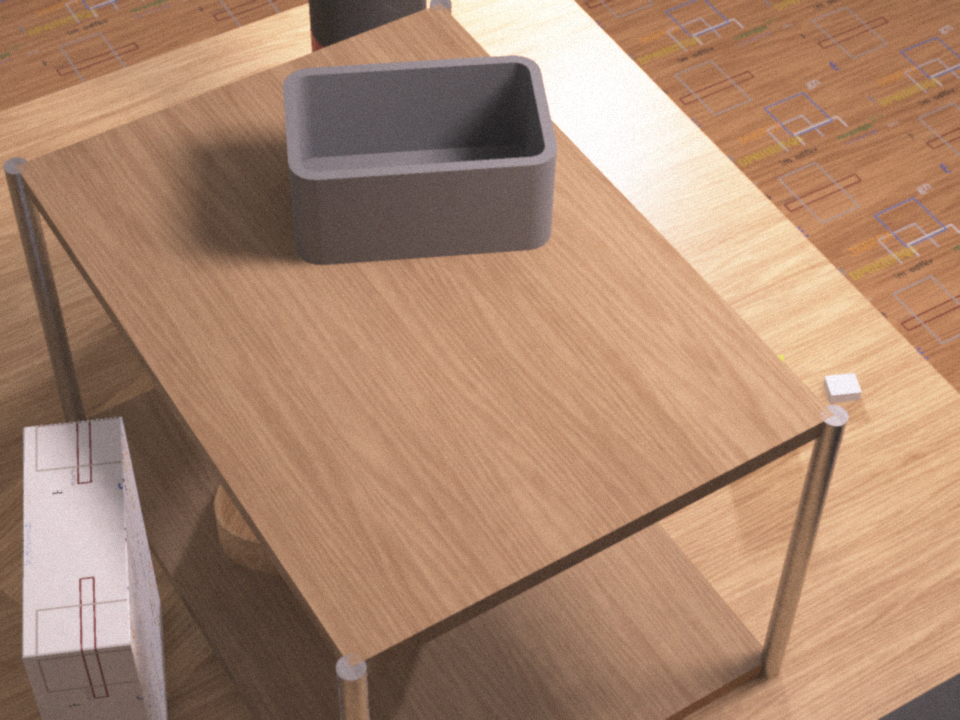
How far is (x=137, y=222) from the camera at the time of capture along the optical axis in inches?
43.35

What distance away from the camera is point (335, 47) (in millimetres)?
1208

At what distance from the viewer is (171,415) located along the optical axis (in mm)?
1327

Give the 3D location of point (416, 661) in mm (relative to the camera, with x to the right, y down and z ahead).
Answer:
(-41, 195, 1198)

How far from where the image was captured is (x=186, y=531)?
1.26m

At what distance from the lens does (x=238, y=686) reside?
46.80 inches

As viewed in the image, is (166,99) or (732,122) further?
(732,122)

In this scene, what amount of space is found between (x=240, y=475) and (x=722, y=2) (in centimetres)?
189.7

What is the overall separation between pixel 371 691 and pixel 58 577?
0.26m

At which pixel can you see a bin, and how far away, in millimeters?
[417,133], 1130 millimeters

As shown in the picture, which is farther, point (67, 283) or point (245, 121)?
point (67, 283)

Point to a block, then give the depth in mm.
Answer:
[842,388], 1360 mm

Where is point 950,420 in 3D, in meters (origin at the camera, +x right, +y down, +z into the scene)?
(0.343, 0.044, 1.355)

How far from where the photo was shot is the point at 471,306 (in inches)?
41.81

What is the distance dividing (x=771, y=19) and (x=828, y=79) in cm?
14.7

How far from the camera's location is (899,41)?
2.67 m

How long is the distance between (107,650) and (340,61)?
42.4 cm

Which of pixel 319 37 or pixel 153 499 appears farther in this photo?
pixel 319 37

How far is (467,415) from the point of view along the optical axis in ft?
3.31
